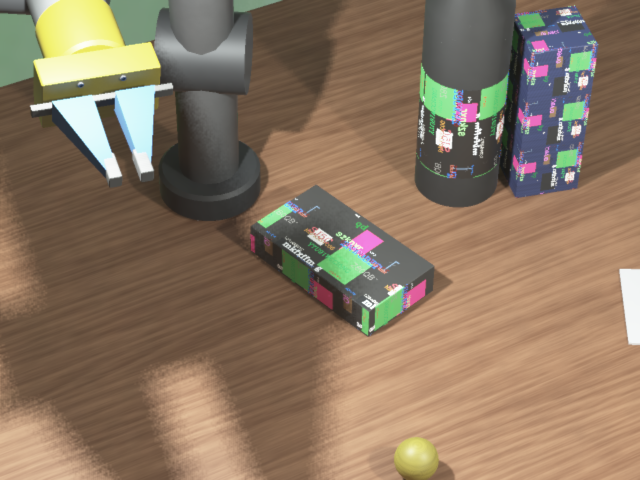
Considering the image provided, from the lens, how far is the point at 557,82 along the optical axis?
176.5 centimetres

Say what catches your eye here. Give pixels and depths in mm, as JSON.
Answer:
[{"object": "ball", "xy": [416, 459], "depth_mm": 1557}]

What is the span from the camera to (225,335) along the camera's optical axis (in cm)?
171.3

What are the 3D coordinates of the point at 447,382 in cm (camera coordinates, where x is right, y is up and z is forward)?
(12.0, -13.4, 167.2)

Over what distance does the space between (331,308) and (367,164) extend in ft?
0.73

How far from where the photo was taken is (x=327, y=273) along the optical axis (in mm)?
1726

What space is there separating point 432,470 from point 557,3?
2.493 ft

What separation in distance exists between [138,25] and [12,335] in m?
1.95

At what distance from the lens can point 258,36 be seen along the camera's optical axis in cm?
206.5

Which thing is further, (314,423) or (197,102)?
(197,102)

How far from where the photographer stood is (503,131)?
186.7cm

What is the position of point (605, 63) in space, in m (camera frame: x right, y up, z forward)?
(0.328, 0.203, 2.034)

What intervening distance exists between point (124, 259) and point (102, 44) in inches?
17.24

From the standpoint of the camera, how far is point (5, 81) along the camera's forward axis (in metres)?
3.45

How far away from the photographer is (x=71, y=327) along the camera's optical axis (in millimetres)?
1719

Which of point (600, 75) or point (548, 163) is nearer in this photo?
point (548, 163)

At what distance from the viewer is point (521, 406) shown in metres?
1.65

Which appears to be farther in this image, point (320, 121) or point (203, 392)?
point (320, 121)
